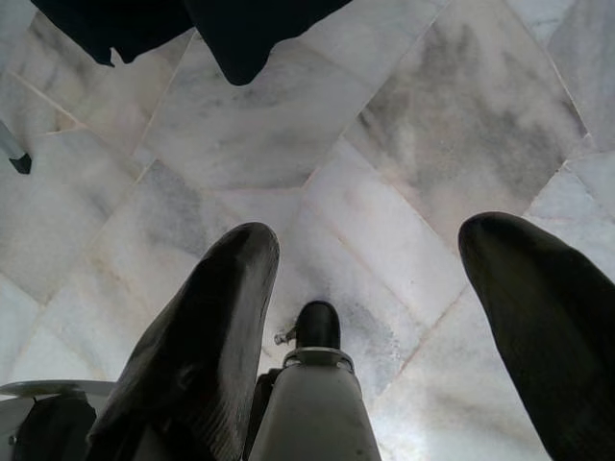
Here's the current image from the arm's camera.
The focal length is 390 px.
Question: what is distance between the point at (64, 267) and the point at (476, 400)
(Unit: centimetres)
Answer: Estimated: 73 cm.

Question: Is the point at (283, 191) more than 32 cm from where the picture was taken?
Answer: yes

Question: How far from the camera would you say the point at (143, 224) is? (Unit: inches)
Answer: Looks like 26 in.

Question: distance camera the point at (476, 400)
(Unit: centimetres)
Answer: I'd say 61 cm.

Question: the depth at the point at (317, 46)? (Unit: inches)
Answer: The point at (317, 46) sits about 26 in away.

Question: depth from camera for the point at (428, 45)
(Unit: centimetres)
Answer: Approximately 66 cm.

